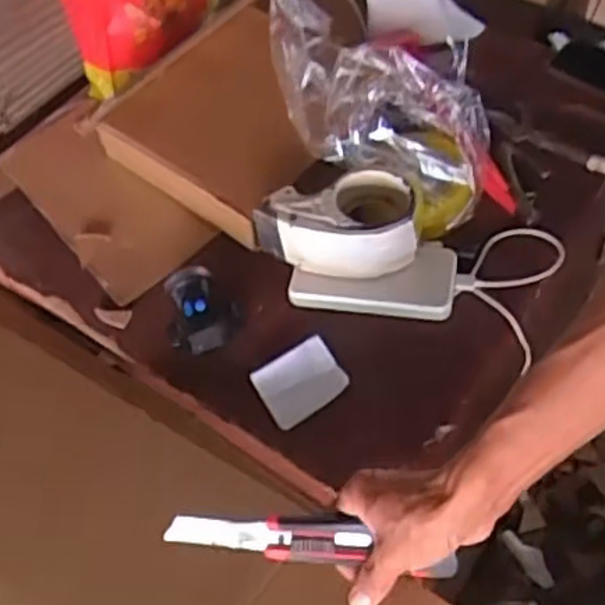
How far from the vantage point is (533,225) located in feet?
2.772

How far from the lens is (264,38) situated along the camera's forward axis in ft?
3.243

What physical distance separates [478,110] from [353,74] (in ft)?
0.465

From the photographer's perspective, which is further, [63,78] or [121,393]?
[63,78]

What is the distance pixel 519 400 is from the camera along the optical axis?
1.690 ft

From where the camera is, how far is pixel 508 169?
884 millimetres

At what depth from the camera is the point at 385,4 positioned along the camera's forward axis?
1031 mm

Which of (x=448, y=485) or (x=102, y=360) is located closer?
(x=448, y=485)

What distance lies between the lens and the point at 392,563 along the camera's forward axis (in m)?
0.556

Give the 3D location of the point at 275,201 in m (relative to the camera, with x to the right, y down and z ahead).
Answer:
(-0.027, -0.101, 0.795)

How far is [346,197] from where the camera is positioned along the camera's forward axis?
813 millimetres

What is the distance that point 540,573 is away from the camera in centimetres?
138.2

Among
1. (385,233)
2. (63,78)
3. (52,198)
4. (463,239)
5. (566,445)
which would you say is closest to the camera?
(566,445)

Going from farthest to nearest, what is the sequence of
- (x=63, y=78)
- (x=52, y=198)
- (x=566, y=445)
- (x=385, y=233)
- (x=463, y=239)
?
(x=63, y=78) > (x=52, y=198) > (x=463, y=239) > (x=385, y=233) > (x=566, y=445)

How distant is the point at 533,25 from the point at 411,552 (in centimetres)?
102.4

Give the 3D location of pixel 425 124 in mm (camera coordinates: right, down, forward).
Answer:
(139, -200, 888)

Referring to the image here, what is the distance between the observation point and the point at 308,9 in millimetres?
955

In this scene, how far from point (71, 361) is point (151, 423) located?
0.448ft

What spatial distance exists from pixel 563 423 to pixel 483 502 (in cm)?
7.3

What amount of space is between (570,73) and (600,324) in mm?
572

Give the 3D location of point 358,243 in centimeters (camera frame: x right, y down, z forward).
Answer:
(5.4, -5.7, 76.9)

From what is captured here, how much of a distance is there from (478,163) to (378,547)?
1.447ft

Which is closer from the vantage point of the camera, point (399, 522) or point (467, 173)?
point (399, 522)
